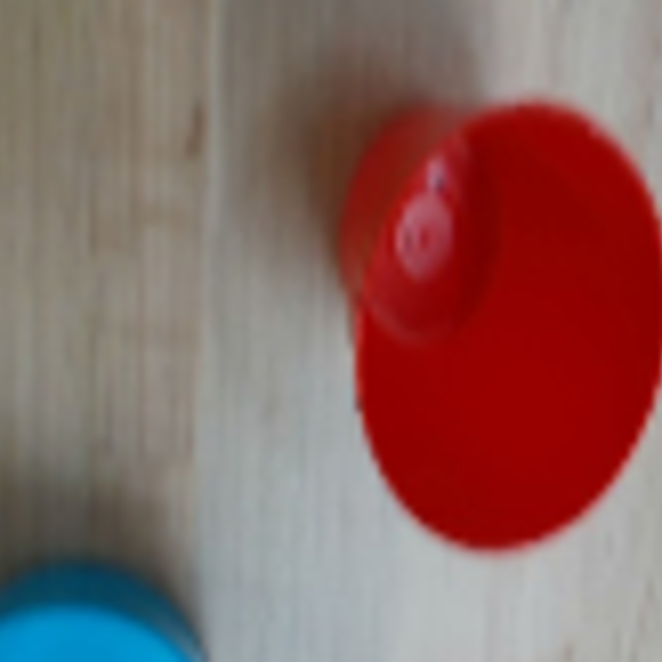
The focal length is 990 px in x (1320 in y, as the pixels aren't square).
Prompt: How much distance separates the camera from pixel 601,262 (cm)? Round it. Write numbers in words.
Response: Twenty-seven centimetres

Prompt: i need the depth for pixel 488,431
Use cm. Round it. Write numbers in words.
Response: Twenty-seven centimetres

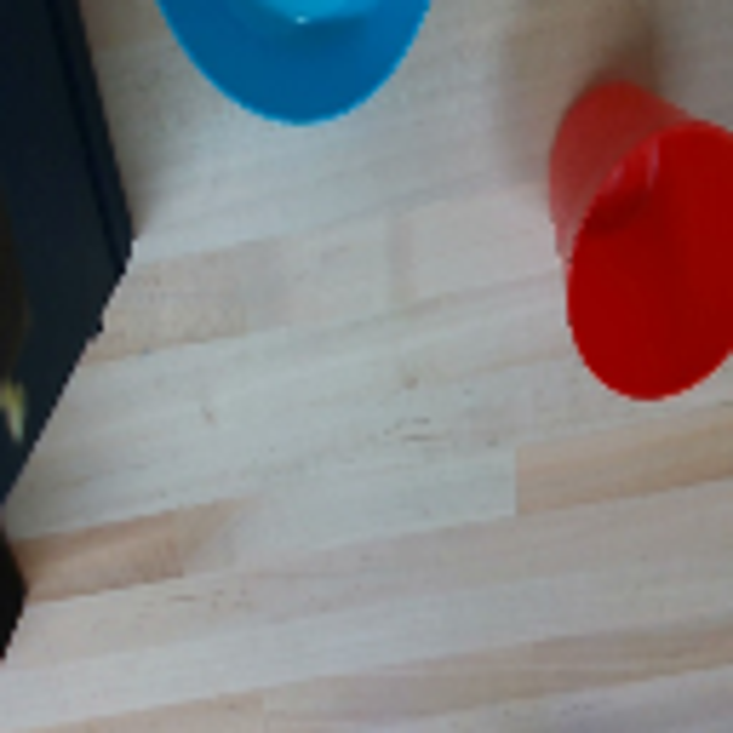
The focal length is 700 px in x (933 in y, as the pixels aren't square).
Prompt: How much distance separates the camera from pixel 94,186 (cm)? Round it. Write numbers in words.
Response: Thirty centimetres

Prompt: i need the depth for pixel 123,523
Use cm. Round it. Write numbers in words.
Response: Thirty-nine centimetres

